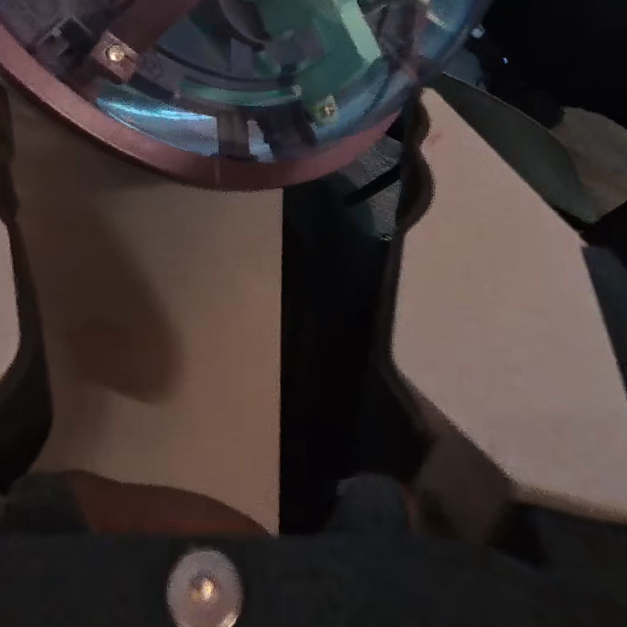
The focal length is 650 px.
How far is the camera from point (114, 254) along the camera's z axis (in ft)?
0.592

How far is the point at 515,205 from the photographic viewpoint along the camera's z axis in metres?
0.100

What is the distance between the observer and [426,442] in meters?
0.076

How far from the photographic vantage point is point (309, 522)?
1.195 ft

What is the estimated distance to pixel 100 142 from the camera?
0.388 ft

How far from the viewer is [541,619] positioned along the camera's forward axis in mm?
60

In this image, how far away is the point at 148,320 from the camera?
181 millimetres
